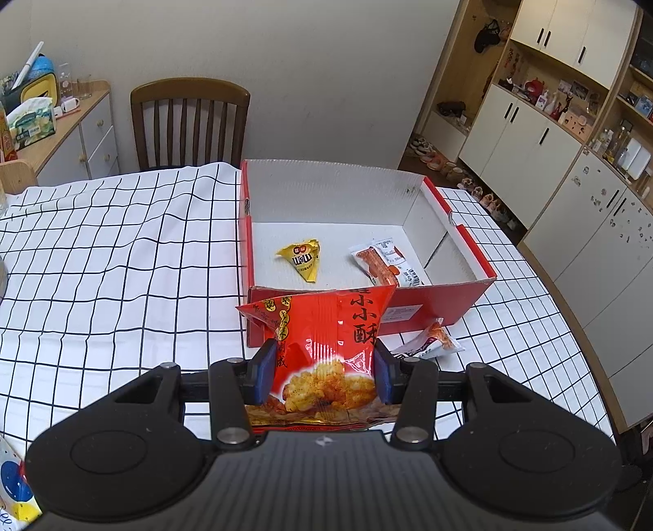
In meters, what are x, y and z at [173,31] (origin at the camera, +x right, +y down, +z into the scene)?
(-0.490, -0.793, 0.674)

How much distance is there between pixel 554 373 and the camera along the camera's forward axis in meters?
0.369

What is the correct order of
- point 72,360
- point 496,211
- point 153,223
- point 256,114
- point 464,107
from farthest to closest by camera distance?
point 464,107 > point 496,211 > point 256,114 > point 153,223 > point 72,360

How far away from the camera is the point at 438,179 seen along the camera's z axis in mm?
2400

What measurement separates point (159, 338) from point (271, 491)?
11.77 inches

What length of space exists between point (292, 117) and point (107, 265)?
3.189 ft

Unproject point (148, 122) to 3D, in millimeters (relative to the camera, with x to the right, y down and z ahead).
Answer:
(-640, -550, 888)

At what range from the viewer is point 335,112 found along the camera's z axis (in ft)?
3.639

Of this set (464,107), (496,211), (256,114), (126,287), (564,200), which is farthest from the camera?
(464,107)

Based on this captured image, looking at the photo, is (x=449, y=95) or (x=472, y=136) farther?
(x=449, y=95)

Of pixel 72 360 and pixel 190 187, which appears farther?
pixel 190 187

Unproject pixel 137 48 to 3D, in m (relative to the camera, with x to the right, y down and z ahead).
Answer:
(-0.618, -0.748, 0.666)

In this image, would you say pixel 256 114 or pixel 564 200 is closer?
pixel 256 114

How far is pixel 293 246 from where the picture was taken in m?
0.381

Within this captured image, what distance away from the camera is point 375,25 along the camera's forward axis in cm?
84.5

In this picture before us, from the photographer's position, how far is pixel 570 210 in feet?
4.874

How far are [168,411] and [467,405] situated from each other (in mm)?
86

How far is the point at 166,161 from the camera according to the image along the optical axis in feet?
3.365

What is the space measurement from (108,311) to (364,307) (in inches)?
12.13

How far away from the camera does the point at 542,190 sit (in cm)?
167.8

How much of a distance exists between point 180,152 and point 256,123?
314 millimetres

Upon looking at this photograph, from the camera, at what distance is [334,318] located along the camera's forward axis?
14.2 cm

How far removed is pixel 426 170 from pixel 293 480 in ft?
9.019
